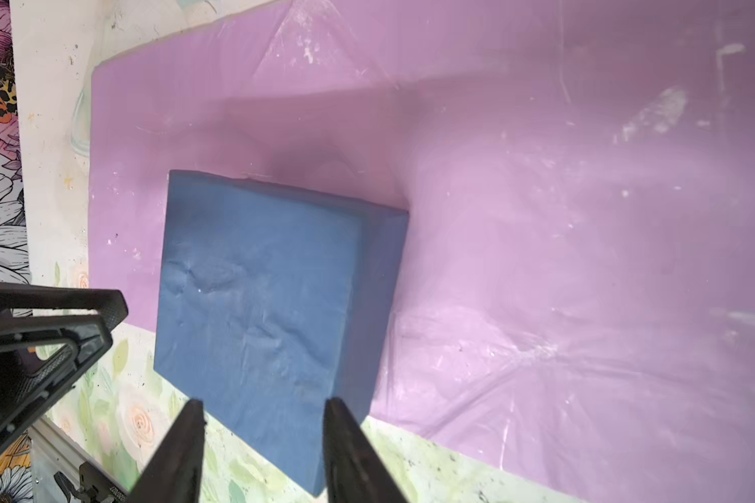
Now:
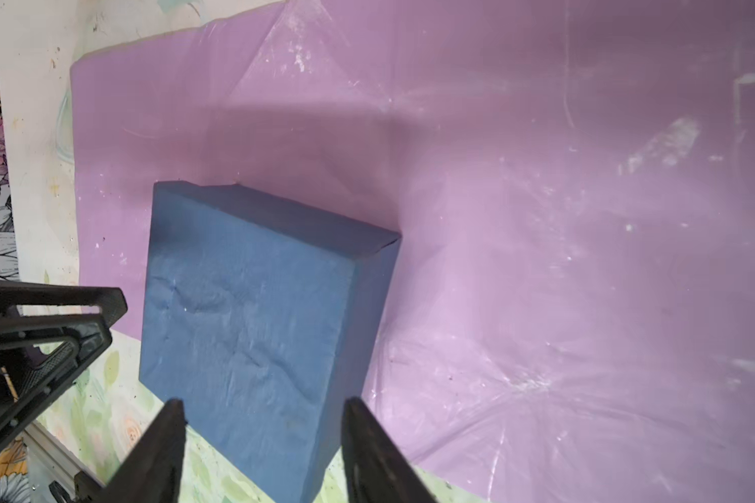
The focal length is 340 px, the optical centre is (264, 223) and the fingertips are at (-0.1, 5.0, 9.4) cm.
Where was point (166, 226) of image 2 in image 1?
[180, 210]
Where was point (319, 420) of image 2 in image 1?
[333, 384]
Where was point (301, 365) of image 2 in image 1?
[314, 330]
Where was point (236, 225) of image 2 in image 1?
[248, 199]
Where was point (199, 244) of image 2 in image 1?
[212, 223]
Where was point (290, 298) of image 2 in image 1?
[301, 264]
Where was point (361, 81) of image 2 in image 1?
[368, 70]
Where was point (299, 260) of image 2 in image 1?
[310, 227]
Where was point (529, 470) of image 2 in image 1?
[540, 435]
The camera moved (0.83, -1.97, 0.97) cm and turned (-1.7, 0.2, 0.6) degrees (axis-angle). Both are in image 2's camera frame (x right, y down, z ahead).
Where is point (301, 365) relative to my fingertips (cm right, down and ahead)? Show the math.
In image 1: (314, 330)
Lens distortion: small
Corrected for the turn = (314, 330) rotated by (1.7, -0.2, -0.6) degrees = (313, 318)
Disparity in y = 318 − 365 = -47 px
Pixels from centre = 318 − 223 = 95 px
Depth = (focal length × move down − pixels from centre × move ahead) / disparity = (340 × (-1.97) − 95 × 0.97) / (-47) = (-669.8 − 92.15) / (-47) = -761.95 / (-47) = 16.2 cm
Right of the camera ≈ 1.8 cm
Down from the camera ≈ 6.3 cm
Offset = (right, down, depth) − fingertips = (1.8, 6.3, 16.2) − (-0.1, 5.0, 9.4) = (1.9, 1.3, 6.8) cm
Would closing now pinch that exact spot? no
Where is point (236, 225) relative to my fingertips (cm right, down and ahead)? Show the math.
In image 1: (248, 199)
Lens distortion: small
Corrected for the turn = (248, 199) rotated by (1.7, -0.2, -0.6) degrees = (246, 189)
Disparity in y = 189 − 225 = -36 px
Pixels from centre = 189 − 223 = -34 px
Depth = (focal length × move down − pixels from centre × move ahead) / disparity = (340 × (-1.97) − (-34) × 0.97) / (-36) = (-669.8 − (-32.98)) / (-36) = -636.82 / (-36) = 17.7 cm
Right of the camera = (x − centre x) × depth / focal length = (236 − 264) × 17.7 / 340 = -1.5 cm
Down from the camera = (y − centre y) × depth / focal length = (225 − 223) × 17.7 / 340 = 0.1 cm
Offset = (right, down, depth) − fingertips = (-1.5, 0.1, 17.7) − (-0.1, 5.0, 9.4) = (-1.4, -4.9, 8.3) cm
Would closing now pinch that exact spot? no
